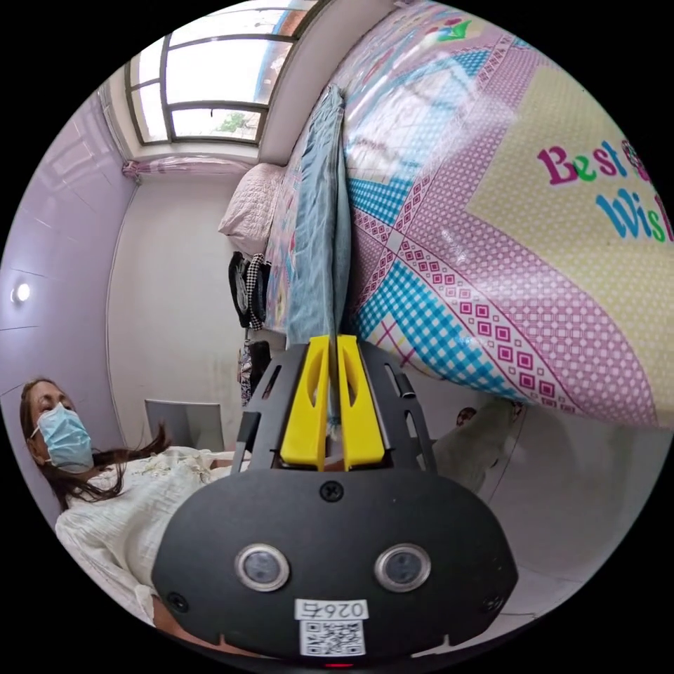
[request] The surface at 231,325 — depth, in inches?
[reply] 85.4 inches
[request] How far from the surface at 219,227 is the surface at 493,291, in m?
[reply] 2.356 meters
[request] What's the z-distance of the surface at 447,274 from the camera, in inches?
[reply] 4.6 inches
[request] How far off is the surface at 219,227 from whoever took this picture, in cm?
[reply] 165.1 centimeters
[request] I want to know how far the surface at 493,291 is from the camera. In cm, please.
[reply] 8.7 centimeters
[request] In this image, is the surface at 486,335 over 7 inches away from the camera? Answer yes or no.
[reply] no
